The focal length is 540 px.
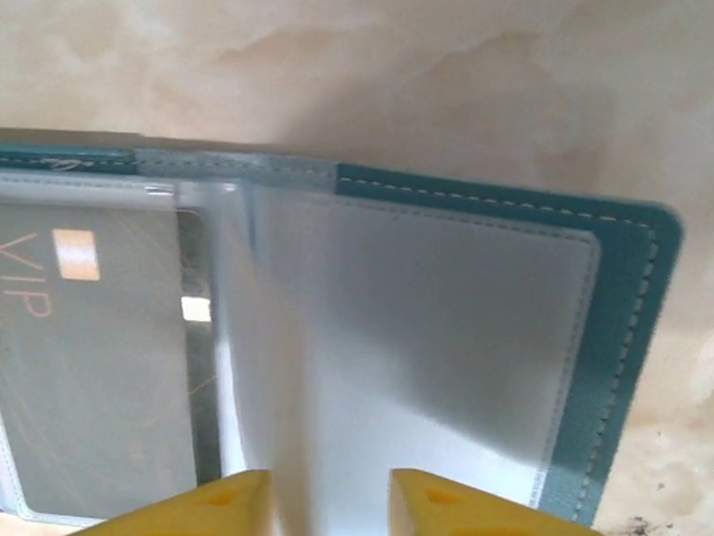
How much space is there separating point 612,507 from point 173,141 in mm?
139

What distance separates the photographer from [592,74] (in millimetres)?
102

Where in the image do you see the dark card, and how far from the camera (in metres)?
(69, 356), 0.118 metres

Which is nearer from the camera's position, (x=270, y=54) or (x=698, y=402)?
(x=270, y=54)

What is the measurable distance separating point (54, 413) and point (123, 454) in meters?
0.019

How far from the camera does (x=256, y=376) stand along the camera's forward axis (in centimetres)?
11.7

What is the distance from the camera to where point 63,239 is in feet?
0.354

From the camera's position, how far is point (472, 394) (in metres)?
0.117

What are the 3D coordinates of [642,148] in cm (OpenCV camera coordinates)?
(5.5, -2.3, 10.7)

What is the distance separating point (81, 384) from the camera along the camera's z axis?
12.1cm

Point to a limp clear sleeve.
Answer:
[267, 394]

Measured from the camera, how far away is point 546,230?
0.106m

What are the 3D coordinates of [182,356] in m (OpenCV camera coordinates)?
(-0.039, 0.019, 0.116)

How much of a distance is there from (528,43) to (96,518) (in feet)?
0.499

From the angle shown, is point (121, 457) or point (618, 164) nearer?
point (618, 164)

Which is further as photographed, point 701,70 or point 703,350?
point 703,350

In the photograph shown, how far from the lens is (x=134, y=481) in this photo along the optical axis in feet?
0.428

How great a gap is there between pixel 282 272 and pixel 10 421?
0.082 meters

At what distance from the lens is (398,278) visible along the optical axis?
0.357ft
